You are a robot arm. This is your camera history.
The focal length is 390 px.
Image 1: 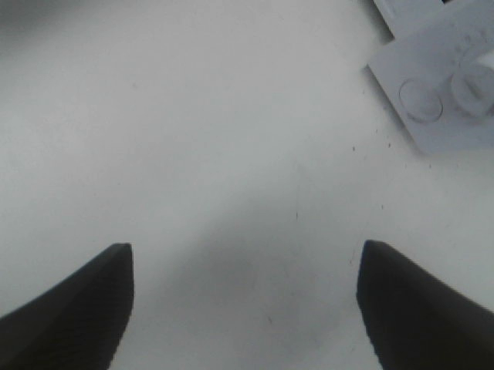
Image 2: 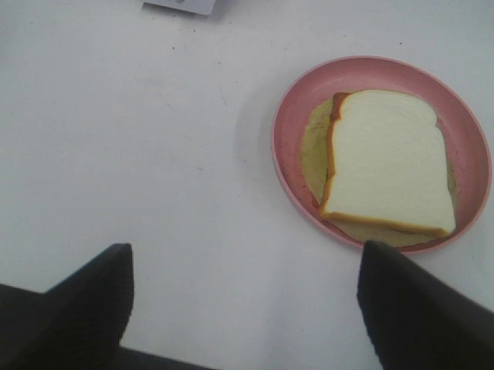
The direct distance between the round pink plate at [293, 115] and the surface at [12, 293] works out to 29.6 centimetres.
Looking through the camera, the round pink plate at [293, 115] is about 38.8 centimetres away.
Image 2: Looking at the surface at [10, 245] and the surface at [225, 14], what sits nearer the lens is the surface at [10, 245].
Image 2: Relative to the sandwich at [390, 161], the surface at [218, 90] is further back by 7.6 centimetres.
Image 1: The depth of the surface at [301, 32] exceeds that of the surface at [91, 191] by 4.9 centimetres.
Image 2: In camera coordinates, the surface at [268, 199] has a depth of 36.1 centimetres.
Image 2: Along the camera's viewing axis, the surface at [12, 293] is 32.3 centimetres out.
